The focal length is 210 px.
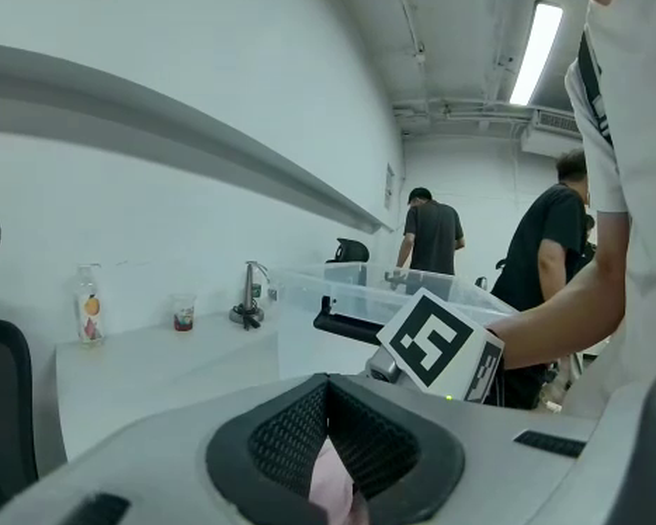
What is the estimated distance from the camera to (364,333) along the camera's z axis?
0.951ft

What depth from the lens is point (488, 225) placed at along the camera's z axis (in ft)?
8.75

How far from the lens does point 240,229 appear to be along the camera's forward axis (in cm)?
95.6

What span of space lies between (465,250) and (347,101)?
256.6cm

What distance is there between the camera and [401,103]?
2.34 m

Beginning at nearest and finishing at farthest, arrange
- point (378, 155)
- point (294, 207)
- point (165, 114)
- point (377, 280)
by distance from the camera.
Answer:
point (165, 114) → point (377, 280) → point (294, 207) → point (378, 155)

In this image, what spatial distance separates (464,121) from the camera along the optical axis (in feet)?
8.55

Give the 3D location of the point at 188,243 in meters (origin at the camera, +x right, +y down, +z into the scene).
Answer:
(-0.535, -0.077, 0.736)

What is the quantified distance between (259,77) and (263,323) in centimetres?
103.4

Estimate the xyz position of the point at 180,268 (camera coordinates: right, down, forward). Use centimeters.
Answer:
(-56.0, 2.0, 71.5)

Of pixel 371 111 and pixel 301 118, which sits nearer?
pixel 301 118

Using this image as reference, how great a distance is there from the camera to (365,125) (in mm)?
1733

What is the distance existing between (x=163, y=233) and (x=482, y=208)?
356.4 centimetres

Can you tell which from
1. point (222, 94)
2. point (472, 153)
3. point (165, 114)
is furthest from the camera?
point (472, 153)

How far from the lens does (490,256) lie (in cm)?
265.5

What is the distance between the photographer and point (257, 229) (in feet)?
3.44

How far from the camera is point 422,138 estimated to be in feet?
9.94

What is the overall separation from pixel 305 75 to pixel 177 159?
0.82 meters

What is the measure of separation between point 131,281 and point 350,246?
1231 millimetres

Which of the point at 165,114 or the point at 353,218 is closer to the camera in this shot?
the point at 165,114

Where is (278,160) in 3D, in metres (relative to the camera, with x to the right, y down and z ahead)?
(-0.234, -0.491, 0.959)

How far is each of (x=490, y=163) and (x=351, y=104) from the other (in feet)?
8.25

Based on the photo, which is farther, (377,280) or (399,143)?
(399,143)
